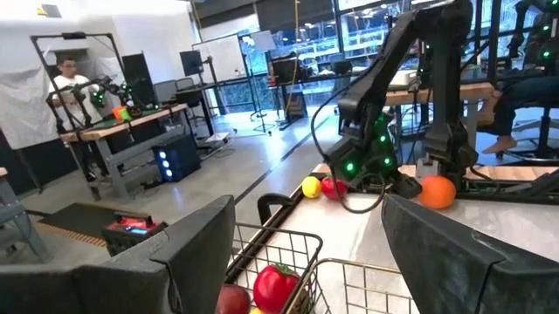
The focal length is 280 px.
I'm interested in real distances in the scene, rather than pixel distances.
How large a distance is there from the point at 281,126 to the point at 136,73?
2.40m

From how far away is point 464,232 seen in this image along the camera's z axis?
72 millimetres

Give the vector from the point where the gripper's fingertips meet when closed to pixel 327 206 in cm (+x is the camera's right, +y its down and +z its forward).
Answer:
(10.9, 10.3, 63.1)

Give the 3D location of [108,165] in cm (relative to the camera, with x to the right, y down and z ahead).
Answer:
(-191.3, 6.2, 309.2)

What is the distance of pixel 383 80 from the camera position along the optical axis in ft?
1.69

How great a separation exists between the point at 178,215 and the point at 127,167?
1316 millimetres

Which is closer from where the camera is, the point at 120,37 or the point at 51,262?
the point at 51,262

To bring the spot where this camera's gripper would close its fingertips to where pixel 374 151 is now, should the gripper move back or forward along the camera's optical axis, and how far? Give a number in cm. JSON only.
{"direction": "forward", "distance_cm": 42.9}

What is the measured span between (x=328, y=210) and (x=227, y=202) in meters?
0.65

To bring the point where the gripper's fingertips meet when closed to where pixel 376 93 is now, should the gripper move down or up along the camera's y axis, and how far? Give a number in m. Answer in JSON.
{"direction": "up", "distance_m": 0.138}

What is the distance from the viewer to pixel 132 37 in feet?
14.93

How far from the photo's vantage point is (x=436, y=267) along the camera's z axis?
0.07 m

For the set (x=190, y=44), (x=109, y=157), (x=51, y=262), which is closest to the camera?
(x=51, y=262)

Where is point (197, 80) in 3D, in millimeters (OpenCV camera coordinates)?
(-1434, -1342, 4785)

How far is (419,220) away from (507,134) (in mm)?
2873

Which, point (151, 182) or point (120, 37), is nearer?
point (151, 182)

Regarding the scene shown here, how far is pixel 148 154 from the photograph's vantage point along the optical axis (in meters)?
3.63

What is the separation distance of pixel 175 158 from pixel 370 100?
3327 millimetres

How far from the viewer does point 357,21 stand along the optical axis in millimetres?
4305

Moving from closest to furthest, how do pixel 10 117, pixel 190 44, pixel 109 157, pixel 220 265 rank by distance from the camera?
pixel 220 265
pixel 109 157
pixel 10 117
pixel 190 44

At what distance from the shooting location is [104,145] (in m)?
3.05

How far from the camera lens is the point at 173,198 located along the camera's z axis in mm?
3080

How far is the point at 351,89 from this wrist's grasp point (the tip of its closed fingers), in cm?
46.3

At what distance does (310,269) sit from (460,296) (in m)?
0.32

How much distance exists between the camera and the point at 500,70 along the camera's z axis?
2.10m

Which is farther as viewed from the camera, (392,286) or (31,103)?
(31,103)

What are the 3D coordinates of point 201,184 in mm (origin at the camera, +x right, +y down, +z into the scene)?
(-948, 291, 3309)
